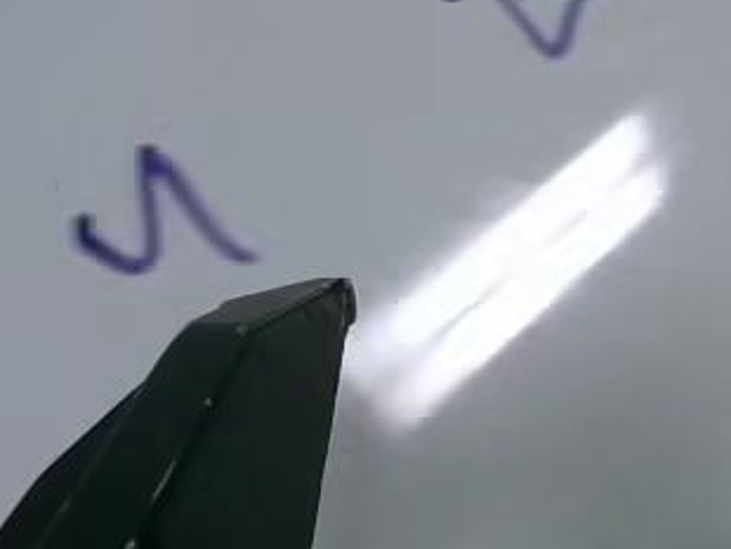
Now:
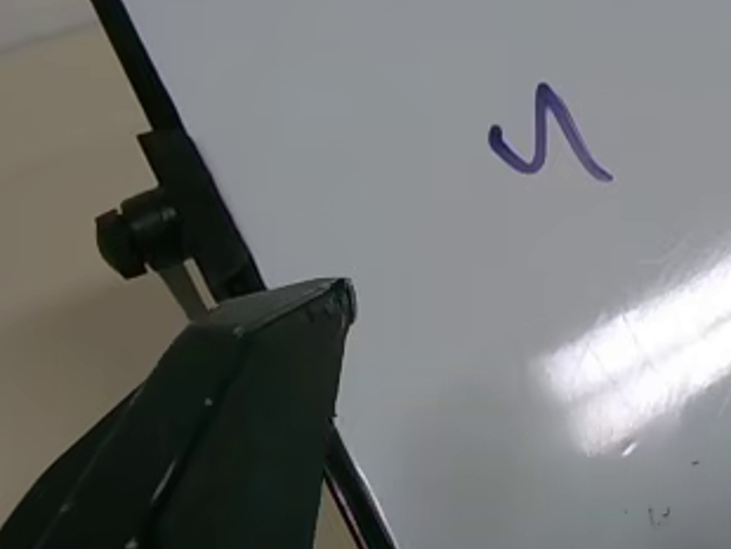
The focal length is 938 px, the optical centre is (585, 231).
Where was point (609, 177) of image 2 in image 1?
[253, 257]
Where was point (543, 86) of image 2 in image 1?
[146, 147]
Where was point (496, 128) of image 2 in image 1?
[84, 217]
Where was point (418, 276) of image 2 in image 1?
out of view
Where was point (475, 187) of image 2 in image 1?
[61, 304]
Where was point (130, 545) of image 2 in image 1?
on the gripper
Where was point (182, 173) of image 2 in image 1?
out of view
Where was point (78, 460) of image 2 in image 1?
on the gripper
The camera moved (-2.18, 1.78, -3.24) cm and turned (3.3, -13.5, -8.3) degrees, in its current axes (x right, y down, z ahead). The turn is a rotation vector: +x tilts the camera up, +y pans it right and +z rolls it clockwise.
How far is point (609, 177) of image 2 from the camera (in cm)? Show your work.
Same point in image 1: (253, 257)
Lens distortion: small
With the camera's turn undone = (253, 257) rotated by (-3.3, 13.5, 8.3) degrees = (481, 278)
Parallax in x = 481 − 609 = -128 px
Pixels from centre = 481 − 585 = -104 px
Depth = (focal length × move right − pixels from centre × move ahead) / parallax = (938 × (-2.18) − (-104) × (-3.24)) / (-128) = (-2044.84 − 336.96) / (-128) = -2381.8 / (-128) = 18.6 cm
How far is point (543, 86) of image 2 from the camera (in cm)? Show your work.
Same point in image 1: (146, 147)
Lens distortion: small
With the camera's turn undone = (146, 147) rotated by (-3.3, 13.5, 8.3) degrees = (405, 163)
Parallax in x = 405 − 543 = -138 px
Pixels from centre = 405 − 585 = -180 px
Depth = (focal length × move right − pixels from centre × move ahead) / parallax = (938 × (-2.18) − (-180) × (-3.24)) / (-138) = (-2044.84 − 583.2) / (-138) = -2628.04 / (-138) = 19.0 cm
